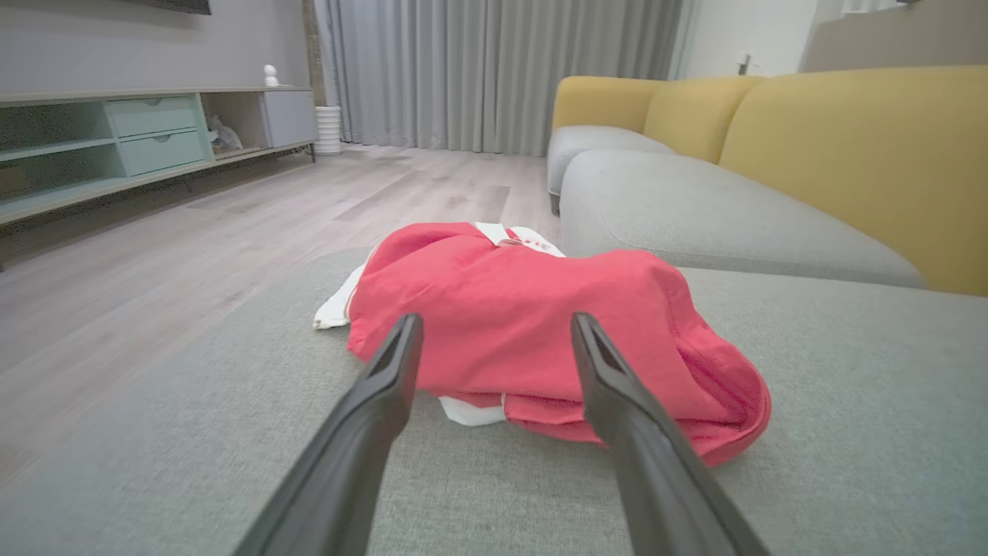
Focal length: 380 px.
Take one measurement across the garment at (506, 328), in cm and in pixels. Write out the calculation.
Actual size ≈ 32.5 cm
Endpoints: (328, 299), (755, 369)
Size in pixels = sqrt((755 - 328)^2 + (369 - 299)^2) = 433 px
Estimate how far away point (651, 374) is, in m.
0.192
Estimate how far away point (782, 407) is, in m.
0.231
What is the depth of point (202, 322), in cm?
94.0
